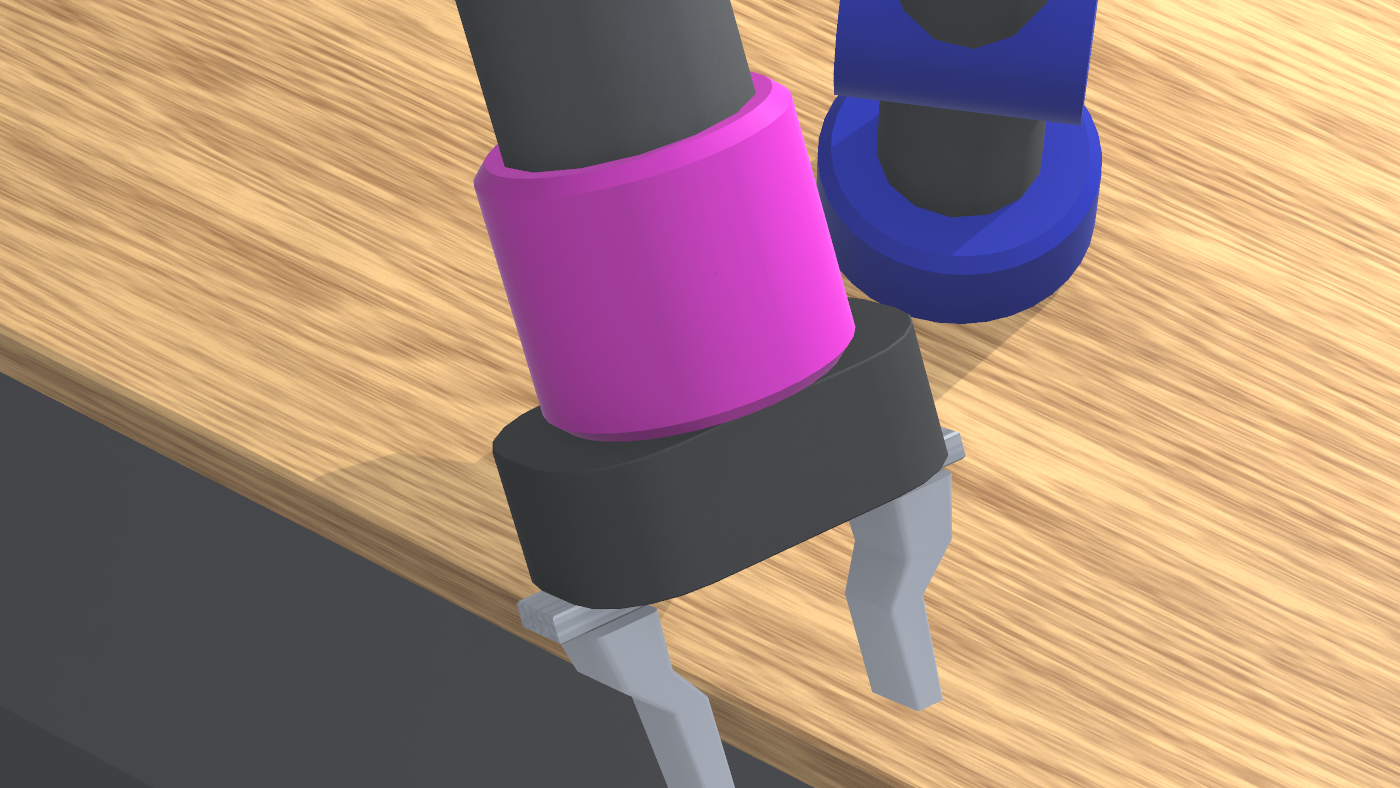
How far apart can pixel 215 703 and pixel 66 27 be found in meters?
0.959

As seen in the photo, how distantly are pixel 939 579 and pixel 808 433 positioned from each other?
1.434ft

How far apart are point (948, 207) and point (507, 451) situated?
461 millimetres

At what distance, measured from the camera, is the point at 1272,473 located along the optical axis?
1.243 metres

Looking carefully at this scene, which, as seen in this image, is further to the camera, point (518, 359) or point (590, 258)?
point (518, 359)

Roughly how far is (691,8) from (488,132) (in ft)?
1.780

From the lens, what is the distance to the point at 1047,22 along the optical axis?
116.6 centimetres

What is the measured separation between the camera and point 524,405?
125.7 centimetres

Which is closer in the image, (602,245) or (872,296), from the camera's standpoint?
(602,245)

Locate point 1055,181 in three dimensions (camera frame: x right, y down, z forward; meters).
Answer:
(0.107, -0.064, 1.256)

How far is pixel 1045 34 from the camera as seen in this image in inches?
45.93

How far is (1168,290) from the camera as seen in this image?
127.7 centimetres

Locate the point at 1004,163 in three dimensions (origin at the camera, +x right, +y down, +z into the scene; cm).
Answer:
(9.0, -6.8, 123.1)

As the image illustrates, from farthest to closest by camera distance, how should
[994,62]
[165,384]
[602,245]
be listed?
[165,384], [994,62], [602,245]

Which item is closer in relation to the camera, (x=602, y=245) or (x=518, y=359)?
(x=602, y=245)

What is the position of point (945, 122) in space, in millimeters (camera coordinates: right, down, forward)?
(71, -78, 1210)

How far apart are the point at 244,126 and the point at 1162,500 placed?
311 mm

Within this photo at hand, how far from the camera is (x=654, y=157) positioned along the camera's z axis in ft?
2.520

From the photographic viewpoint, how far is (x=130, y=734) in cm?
223.8

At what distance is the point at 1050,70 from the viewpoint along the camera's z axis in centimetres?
117.1

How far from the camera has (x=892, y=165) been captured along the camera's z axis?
4.090 ft

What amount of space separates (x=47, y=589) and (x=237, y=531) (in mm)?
108

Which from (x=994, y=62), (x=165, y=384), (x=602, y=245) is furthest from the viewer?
(x=165, y=384)
